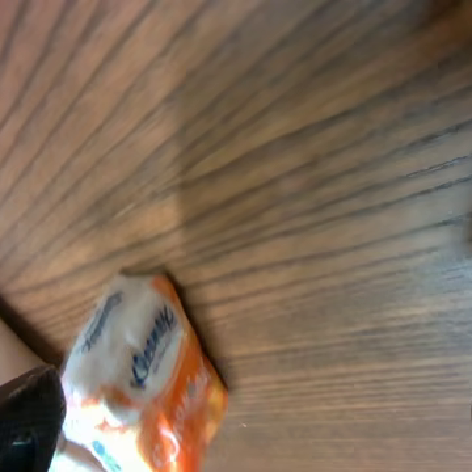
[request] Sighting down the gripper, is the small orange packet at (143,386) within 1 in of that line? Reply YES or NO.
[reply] NO
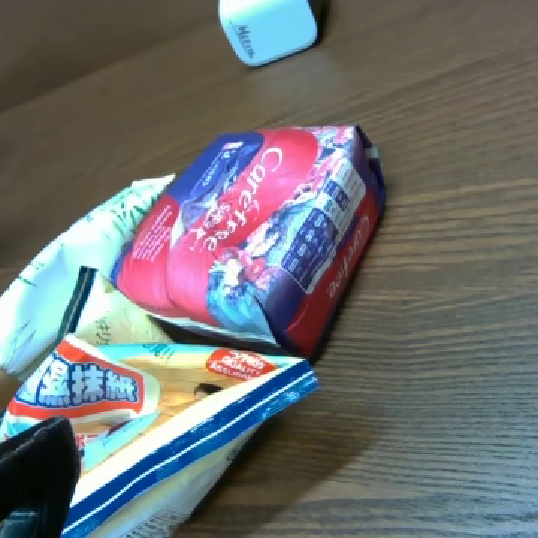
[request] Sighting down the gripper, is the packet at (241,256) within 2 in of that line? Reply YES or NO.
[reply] YES
